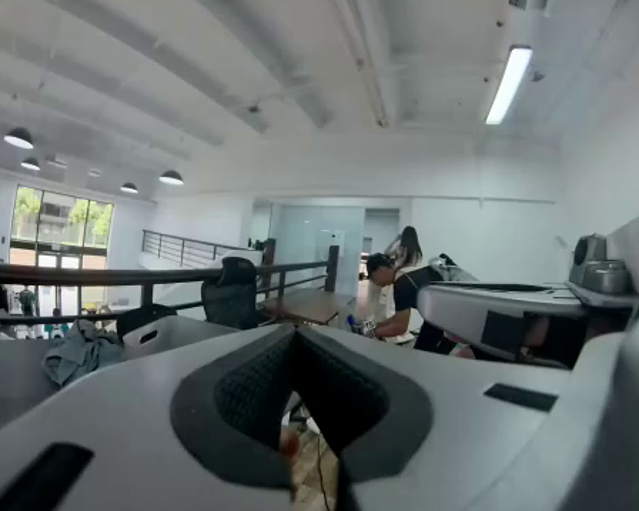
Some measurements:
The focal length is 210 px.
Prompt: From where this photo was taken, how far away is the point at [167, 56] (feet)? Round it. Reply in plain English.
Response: About 6 feet.

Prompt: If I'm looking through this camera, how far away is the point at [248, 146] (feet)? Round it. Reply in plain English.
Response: Around 15 feet.

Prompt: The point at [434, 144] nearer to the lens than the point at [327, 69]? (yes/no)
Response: No.

